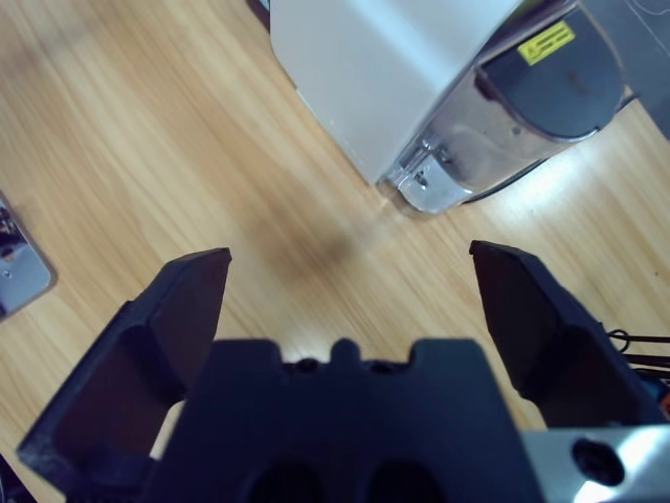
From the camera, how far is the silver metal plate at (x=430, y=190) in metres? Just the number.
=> 0.262
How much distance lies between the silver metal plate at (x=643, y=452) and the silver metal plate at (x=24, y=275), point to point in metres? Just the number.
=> 0.353
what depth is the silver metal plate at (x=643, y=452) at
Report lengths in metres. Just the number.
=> 0.044
